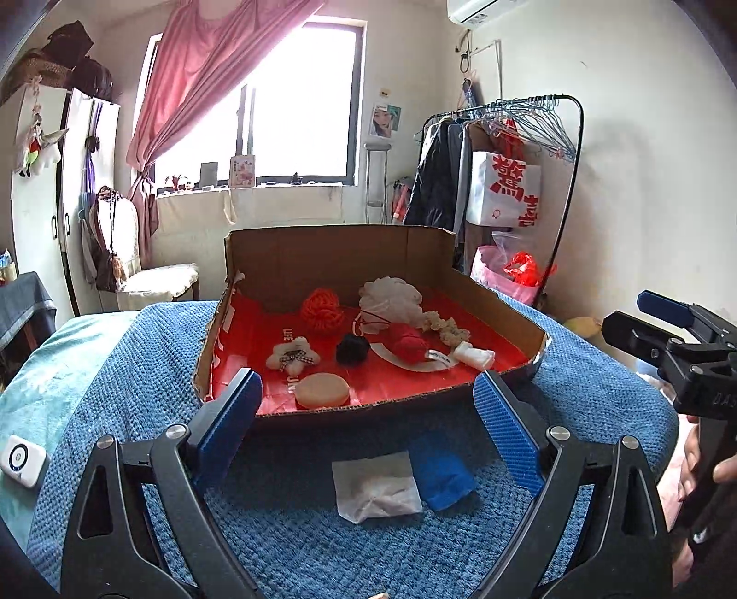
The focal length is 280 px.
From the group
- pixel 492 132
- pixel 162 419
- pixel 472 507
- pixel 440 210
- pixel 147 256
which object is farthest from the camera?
pixel 147 256

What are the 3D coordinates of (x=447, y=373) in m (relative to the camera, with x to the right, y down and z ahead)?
(0.097, 0.094, 0.321)

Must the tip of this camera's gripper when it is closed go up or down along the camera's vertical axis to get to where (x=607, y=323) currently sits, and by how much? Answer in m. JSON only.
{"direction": "up", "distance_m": 0.019}

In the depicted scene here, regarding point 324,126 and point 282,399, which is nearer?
point 282,399

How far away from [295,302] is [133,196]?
196.3 cm

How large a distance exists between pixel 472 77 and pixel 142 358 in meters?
2.113

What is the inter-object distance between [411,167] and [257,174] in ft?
3.641

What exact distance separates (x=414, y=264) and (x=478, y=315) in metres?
0.143

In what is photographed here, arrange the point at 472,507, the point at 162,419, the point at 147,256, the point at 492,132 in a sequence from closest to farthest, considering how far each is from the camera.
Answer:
the point at 472,507
the point at 162,419
the point at 492,132
the point at 147,256

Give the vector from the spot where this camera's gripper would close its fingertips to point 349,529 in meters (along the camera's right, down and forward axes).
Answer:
(-0.011, 0.127, 0.016)

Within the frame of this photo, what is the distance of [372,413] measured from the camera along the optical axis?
225mm

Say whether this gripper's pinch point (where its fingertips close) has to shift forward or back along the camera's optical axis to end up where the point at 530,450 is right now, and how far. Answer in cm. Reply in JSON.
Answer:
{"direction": "back", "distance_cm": 6.8}

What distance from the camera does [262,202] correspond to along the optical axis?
1.773 m

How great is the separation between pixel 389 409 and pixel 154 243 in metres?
2.129

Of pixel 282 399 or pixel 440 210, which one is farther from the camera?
pixel 440 210

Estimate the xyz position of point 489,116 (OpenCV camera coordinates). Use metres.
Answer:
(0.570, -0.818, 1.031)

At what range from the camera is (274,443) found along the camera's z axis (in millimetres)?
213

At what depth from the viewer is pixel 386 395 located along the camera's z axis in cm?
28.2

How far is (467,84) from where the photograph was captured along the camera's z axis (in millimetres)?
1378

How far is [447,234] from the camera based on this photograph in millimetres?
460

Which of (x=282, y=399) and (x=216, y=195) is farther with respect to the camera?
(x=216, y=195)

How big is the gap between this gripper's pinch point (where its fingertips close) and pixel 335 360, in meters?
0.211

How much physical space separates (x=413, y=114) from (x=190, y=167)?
167.2 cm

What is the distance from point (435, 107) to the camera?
1770mm

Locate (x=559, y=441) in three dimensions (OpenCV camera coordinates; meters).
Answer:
(0.056, 0.042, 0.060)

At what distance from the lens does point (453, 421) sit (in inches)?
9.85

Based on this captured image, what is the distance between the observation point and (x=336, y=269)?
0.445 metres
